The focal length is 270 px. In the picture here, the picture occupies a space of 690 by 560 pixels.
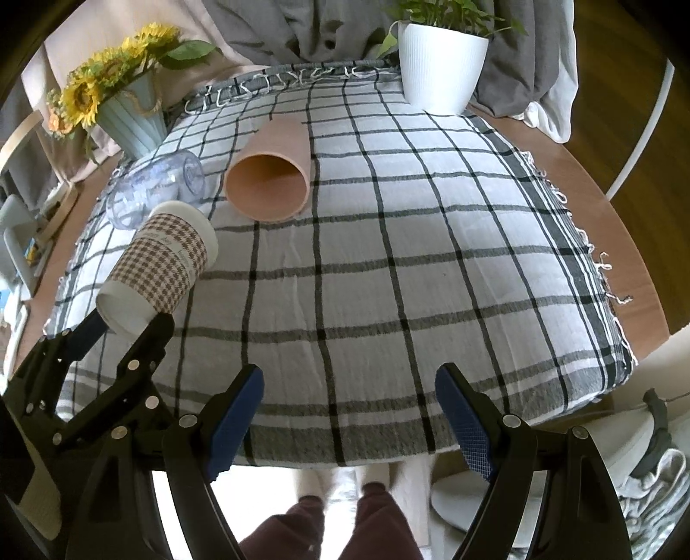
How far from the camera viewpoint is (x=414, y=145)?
286 millimetres

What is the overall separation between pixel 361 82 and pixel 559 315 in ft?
1.696

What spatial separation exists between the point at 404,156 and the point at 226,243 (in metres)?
0.218

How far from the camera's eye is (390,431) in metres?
0.152

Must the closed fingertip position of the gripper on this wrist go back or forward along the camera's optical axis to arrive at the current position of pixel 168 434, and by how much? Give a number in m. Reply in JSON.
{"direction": "back", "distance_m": 0.070}

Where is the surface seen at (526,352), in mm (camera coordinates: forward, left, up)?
(168, -137, -44)

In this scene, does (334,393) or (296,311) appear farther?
(296,311)

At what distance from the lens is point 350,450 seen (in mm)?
148

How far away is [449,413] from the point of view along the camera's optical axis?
0.303 feet

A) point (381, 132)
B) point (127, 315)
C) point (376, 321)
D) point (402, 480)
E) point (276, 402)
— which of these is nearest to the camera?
point (127, 315)

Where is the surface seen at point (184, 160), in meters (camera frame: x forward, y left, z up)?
(0.210, 0.169, 0.140)

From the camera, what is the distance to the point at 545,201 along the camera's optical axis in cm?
23.9

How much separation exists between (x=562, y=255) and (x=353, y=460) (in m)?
0.269

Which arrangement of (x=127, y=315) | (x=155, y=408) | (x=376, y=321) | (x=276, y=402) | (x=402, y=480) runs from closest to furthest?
(x=155, y=408), (x=127, y=315), (x=276, y=402), (x=376, y=321), (x=402, y=480)

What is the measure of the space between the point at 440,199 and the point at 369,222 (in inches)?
3.12

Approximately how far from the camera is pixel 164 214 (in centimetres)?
15.5

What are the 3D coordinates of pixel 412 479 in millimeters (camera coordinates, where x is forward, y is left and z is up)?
(713, -212, -614)

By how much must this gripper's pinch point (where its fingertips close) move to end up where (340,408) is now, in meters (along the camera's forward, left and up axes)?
(0.031, 0.006, -0.036)

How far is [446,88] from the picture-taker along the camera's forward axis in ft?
0.959

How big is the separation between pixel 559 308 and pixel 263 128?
33.0cm

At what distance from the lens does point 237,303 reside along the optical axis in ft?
0.648

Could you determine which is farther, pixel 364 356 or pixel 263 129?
pixel 263 129

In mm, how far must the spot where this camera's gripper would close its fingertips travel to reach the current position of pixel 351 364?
45

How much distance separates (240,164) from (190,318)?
0.447 feet

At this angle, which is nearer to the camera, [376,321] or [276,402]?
[276,402]

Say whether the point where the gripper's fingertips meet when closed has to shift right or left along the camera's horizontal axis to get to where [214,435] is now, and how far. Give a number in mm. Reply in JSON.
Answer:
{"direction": "left", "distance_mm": 41}

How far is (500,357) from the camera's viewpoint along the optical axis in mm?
168
